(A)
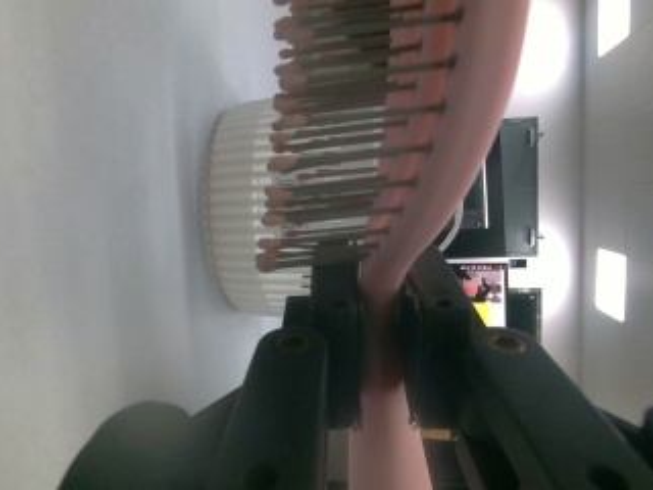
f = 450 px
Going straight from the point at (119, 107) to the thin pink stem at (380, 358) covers 16.6 cm.
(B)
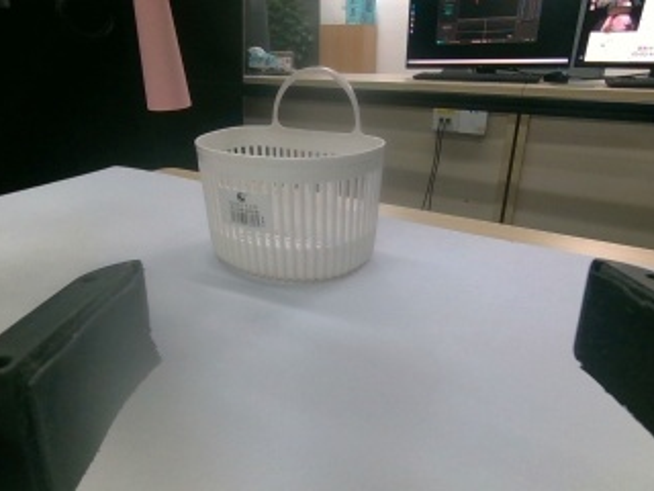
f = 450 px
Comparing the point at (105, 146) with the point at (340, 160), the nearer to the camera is the point at (340, 160).
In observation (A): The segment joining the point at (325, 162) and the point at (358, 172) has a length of 0.7 cm.
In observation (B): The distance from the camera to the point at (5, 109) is 99.1 cm.
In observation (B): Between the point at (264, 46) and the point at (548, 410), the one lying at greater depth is the point at (264, 46).
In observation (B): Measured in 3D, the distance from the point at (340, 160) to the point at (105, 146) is 113.1 cm.
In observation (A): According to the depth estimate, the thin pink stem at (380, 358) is 8.5 cm from the camera.
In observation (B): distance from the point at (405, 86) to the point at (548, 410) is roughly 134.2 cm
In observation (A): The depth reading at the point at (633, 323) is 305.7 cm.
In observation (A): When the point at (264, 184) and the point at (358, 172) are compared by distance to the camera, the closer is the point at (358, 172).
